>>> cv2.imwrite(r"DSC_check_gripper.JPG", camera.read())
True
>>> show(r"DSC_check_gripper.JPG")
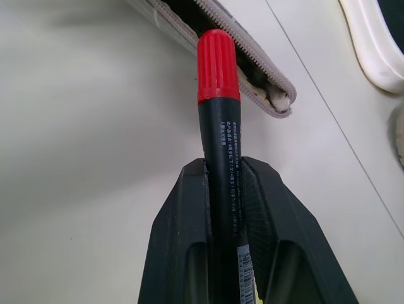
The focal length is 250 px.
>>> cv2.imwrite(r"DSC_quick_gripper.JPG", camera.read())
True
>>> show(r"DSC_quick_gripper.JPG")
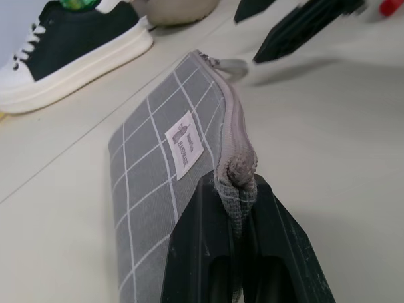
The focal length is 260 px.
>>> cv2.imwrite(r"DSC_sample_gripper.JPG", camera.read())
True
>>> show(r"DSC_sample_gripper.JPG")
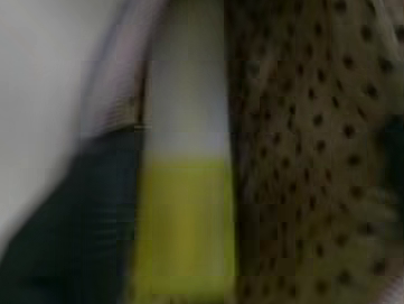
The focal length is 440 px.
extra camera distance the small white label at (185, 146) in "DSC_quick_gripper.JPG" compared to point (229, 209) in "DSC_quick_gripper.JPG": 3.2 in
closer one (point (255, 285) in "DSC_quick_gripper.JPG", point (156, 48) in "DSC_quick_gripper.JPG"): point (255, 285) in "DSC_quick_gripper.JPG"
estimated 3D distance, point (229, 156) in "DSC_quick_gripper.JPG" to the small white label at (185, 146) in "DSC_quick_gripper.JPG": 3.1 in
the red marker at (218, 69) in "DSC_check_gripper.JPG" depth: 3.7 in
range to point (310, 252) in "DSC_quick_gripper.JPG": 2.4 in
